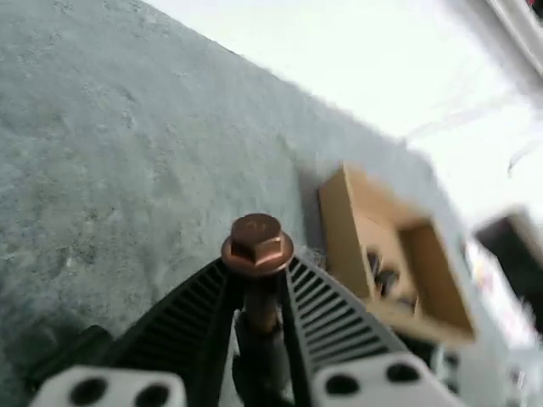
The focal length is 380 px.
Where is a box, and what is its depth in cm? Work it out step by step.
Position in the image: (348, 199)
Endpoints: (320, 189), (474, 335)
Size in pixels = √((474 - 320)² + (335 - 189)²) = 212 px
Physical size ≈ 19.8 cm
Depth = focal length · physical size / size in pixels = 380 · 19.8 / 212 = 35.5 cm
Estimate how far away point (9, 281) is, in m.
0.166
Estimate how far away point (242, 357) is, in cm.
13.4
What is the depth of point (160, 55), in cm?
33.1
